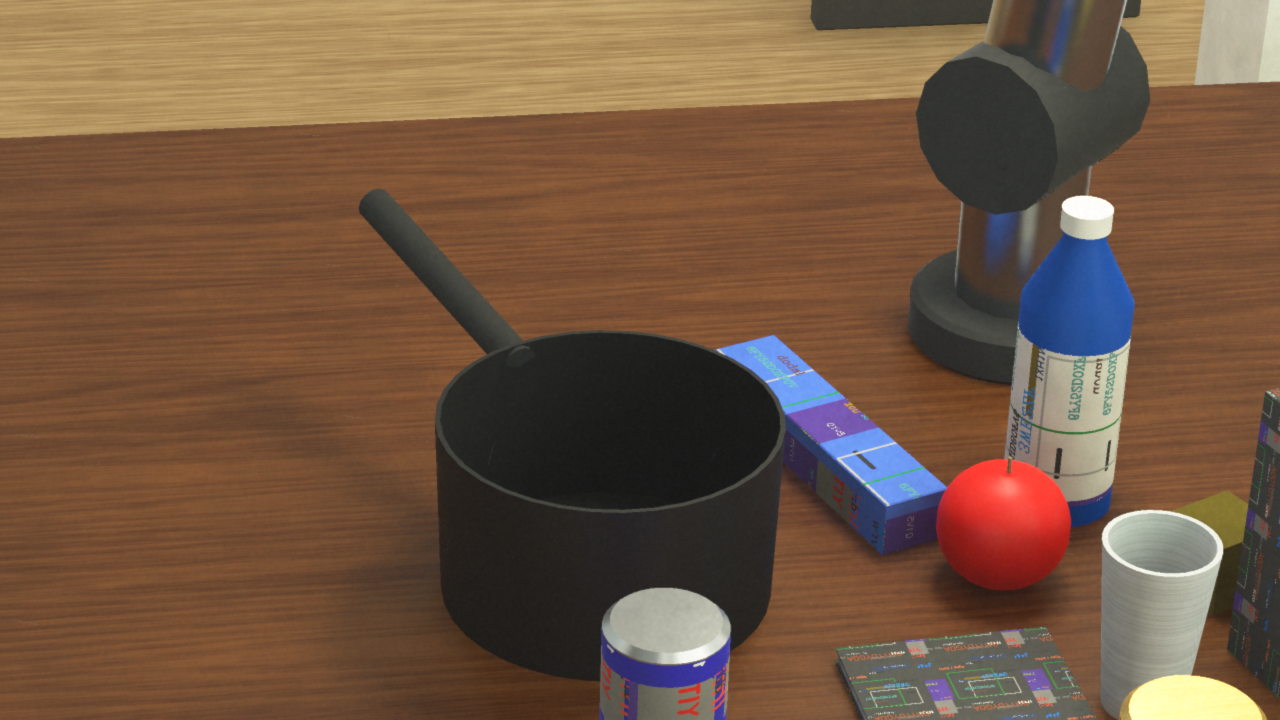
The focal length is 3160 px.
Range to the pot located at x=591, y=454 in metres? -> About 1.92 m.
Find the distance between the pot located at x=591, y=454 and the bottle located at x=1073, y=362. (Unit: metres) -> About 0.30 m.
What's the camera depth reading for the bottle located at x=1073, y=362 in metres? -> About 1.87 m.
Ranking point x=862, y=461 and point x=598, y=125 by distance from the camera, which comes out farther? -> Point x=598, y=125.
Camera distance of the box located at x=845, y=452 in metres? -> About 1.92 m.
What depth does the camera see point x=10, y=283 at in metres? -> About 2.15 m.
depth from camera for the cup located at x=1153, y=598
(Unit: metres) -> About 1.70 m.
